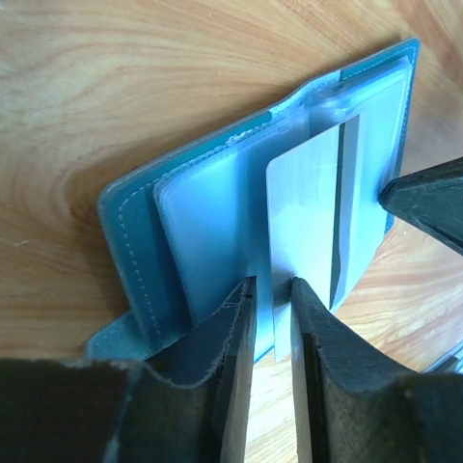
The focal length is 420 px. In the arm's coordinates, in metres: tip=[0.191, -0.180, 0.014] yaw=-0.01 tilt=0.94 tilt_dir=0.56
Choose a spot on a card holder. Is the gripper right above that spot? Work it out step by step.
Card holder: pixel (184, 207)
Where the gripper would land: (271, 284)
Offset right in the picture ≈ -0.034 m
Offset up in the picture ≈ 0.039 m
Picture right, in the arm's axes = (cos(yaw), sin(yaw)) = (cos(-0.01), sin(-0.01)) = (1.000, -0.010)
Picture up, in the arm's axes = (-sin(yaw), cos(yaw)) = (0.010, 1.000)
Move = offset right * picture right + offset up * picture up = -0.034 * (1.000, -0.010) + 0.039 * (0.010, 1.000) = (-0.034, 0.039) m
New position = tip + move = (0.191, -0.180) + (-0.034, 0.039) = (0.157, -0.141) m
Distance to move = sqrt((-0.034)^2 + 0.039^2) = 0.052 m
Lined up (within 0.02 m)? 0.052 >= 0.02, so no
